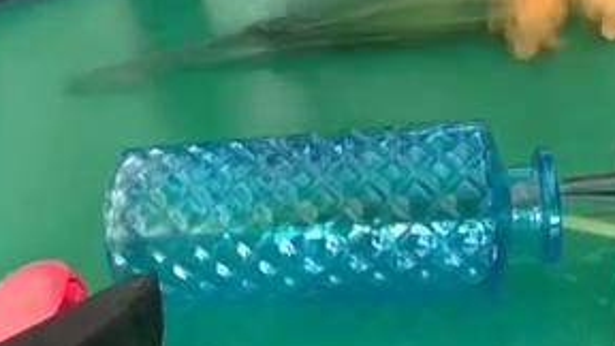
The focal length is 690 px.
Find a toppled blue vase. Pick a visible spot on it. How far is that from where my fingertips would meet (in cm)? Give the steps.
Where the fingertips would meet: at (382, 311), depth ≈ 10.9 cm
Toppled blue vase: at (321, 212), depth ≈ 20.6 cm
Ahead = object depth − fingertip depth = 20.6 − 10.9 = 9.7 cm
Right of the fingertips ≈ -0.9 cm
Down from the fingertips ≈ -1.3 cm
Distance = √(ahead² + right² + down²) = √(9.7² + (-0.9)² + (-1.3)²) = 9.8 cm
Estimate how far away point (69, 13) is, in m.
0.453
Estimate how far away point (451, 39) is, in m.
0.345
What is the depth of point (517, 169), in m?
0.213
